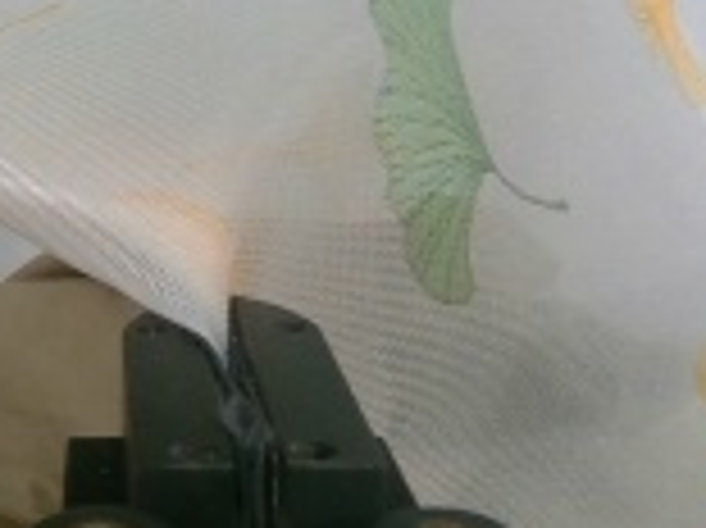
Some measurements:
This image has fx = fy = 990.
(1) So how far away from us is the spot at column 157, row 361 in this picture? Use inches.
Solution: 4.1 inches
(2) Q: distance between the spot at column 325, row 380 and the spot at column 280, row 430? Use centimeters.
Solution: 1.1 centimeters
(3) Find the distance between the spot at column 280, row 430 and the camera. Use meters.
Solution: 0.086 meters
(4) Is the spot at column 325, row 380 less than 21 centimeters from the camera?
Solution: Yes
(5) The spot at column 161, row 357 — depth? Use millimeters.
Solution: 107 millimeters
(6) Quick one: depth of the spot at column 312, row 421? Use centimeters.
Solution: 8.8 centimeters
